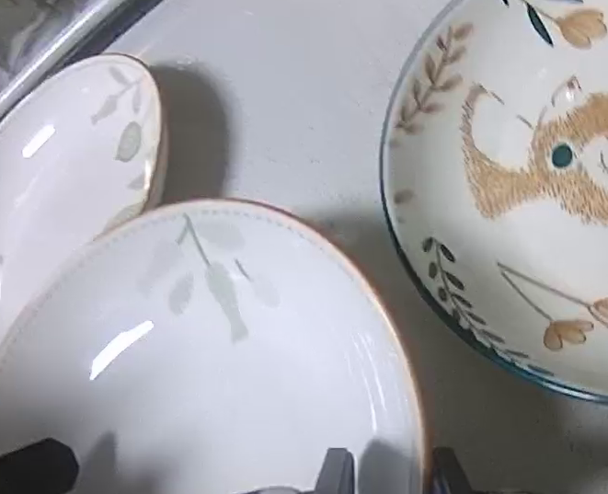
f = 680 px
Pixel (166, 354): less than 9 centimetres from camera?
No.
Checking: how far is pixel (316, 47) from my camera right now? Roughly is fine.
32 centimetres.
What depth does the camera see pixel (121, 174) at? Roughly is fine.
34 centimetres.
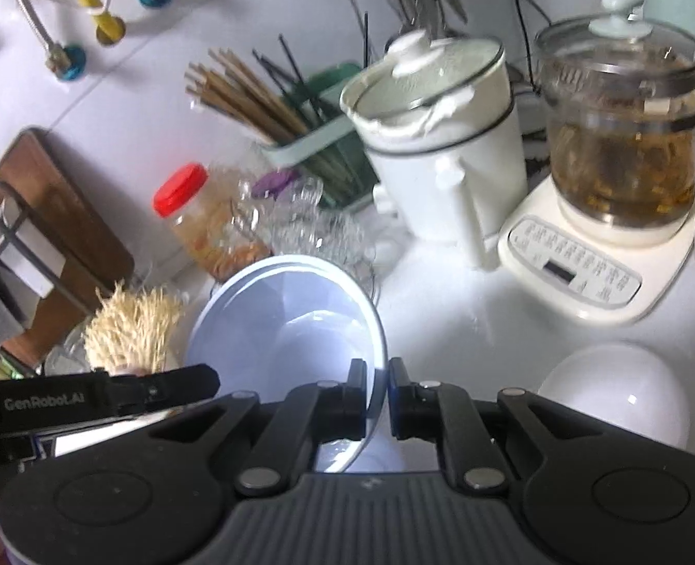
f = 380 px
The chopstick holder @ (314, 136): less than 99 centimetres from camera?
Yes.
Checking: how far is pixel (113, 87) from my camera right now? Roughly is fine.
42 centimetres.
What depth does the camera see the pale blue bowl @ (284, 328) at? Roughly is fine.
20 centimetres.
